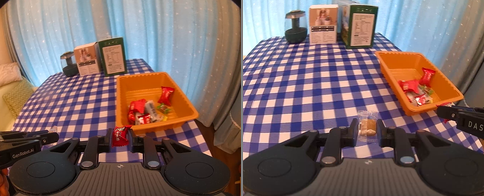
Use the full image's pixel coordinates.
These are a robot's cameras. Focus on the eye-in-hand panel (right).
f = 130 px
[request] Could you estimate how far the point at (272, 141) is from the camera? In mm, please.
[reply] Estimated at 238 millimetres.
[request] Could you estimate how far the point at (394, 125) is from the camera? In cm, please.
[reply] Roughly 31.5 centimetres.
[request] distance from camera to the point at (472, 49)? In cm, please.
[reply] 79.2 centimetres, roughly.
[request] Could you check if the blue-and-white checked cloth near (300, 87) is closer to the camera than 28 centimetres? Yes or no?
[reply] No.
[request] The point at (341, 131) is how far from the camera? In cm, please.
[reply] Roughly 9.8 centimetres.
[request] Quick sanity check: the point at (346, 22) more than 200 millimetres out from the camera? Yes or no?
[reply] Yes.
